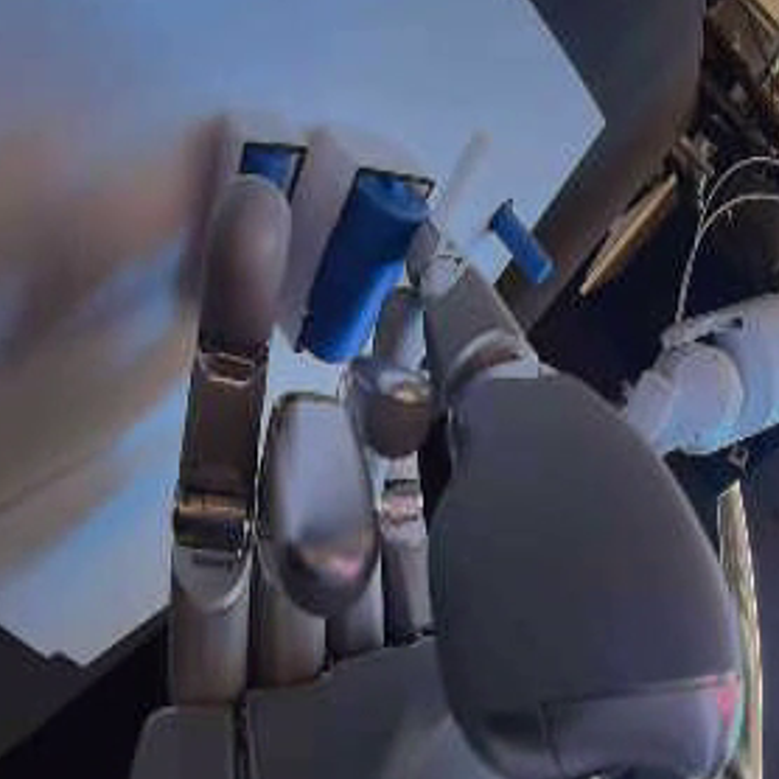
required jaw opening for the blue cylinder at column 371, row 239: 2.5 centimetres
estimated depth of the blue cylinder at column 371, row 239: 11.3 centimetres
